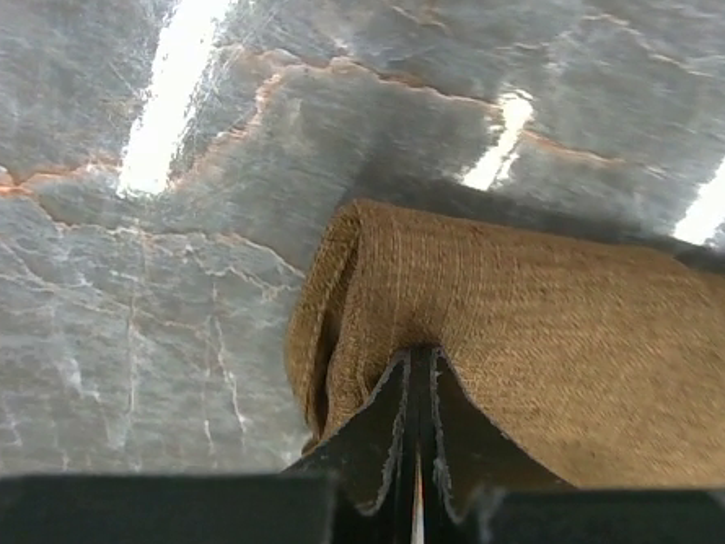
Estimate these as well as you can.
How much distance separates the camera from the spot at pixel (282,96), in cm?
approx. 14.0 cm
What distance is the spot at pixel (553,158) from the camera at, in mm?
approx. 147 mm
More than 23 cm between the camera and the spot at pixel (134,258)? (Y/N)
N
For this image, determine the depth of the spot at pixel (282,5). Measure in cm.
approx. 13.2 cm
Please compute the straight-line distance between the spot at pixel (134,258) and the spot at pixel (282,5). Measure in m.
approx. 0.068 m
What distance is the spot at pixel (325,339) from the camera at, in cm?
approx. 15.0 cm
